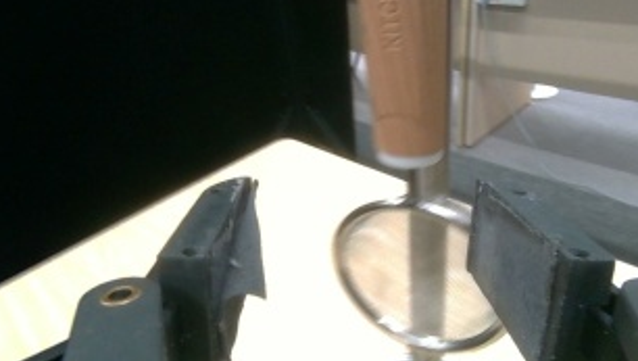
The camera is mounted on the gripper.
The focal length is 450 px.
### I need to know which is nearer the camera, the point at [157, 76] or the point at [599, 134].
The point at [157, 76].

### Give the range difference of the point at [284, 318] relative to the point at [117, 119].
-0.671 meters.

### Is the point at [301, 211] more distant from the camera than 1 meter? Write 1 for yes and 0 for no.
0

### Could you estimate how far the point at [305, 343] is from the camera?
0.413 meters.

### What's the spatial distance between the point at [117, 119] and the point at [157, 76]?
0.148 meters.

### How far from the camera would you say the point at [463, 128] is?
1.911 meters.

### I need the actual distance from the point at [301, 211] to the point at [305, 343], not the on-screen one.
0.201 meters.

